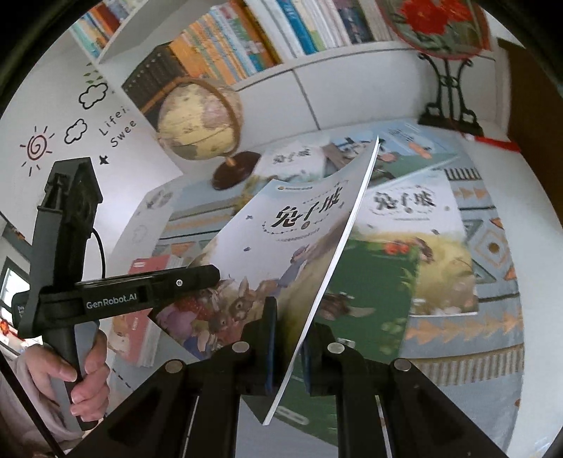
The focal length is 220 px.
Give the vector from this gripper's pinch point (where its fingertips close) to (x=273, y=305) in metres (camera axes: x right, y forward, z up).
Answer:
(-0.007, -0.011, 0.006)

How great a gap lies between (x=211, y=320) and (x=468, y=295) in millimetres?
258

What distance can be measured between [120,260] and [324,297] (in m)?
0.700

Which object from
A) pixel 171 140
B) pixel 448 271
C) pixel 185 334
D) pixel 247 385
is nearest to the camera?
pixel 247 385

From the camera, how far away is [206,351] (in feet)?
0.494

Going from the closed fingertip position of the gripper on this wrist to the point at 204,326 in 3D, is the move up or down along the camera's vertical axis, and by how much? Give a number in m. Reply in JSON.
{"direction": "down", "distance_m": 0.027}

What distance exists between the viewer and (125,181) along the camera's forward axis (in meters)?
1.369

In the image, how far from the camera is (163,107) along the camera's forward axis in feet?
1.038

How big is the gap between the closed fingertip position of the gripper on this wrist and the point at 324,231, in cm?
6.3

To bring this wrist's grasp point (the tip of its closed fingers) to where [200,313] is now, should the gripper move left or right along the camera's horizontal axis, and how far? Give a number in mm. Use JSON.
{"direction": "left", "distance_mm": 72}

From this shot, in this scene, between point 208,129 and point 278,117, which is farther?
point 278,117

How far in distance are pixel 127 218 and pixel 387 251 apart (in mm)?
1856

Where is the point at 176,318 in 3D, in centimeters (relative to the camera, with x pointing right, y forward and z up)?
(-9.4, 16.6, -6.0)

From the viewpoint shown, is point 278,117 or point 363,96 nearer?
point 363,96

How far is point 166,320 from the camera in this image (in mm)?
166

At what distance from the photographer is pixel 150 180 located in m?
1.595

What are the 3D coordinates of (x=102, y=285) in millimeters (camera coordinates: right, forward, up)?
(-103, 90, -21)

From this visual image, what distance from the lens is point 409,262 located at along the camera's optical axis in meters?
0.203

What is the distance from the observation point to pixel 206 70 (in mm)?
397

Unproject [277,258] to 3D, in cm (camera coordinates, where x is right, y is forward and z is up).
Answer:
(-0.5, 17.8, -0.7)

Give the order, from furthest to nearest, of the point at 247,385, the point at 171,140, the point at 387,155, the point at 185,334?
the point at 171,140 > the point at 387,155 > the point at 185,334 > the point at 247,385

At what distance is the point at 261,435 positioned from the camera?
179mm

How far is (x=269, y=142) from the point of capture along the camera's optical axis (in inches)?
21.00

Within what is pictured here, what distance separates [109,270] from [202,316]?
708mm

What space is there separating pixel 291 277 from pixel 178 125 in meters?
0.363

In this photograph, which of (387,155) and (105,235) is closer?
(387,155)

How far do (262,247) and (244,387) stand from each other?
13.9cm
